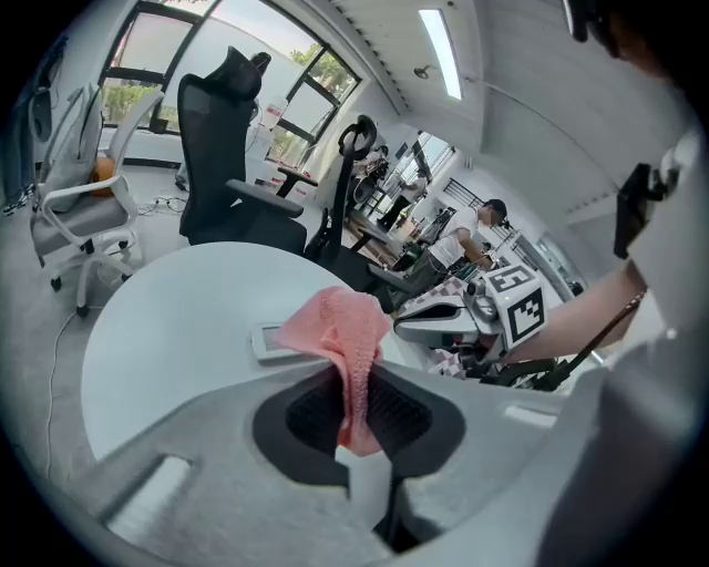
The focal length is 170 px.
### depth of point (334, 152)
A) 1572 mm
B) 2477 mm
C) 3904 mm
B) 2477 mm

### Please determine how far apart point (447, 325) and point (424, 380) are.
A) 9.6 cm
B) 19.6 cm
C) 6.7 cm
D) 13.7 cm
D) 13.7 cm

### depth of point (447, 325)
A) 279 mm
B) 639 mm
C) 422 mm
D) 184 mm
D) 184 mm

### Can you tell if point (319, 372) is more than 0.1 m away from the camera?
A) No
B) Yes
A) No

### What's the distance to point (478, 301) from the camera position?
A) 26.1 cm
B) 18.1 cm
B) 18.1 cm

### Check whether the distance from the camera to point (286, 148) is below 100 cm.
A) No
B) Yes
A) No

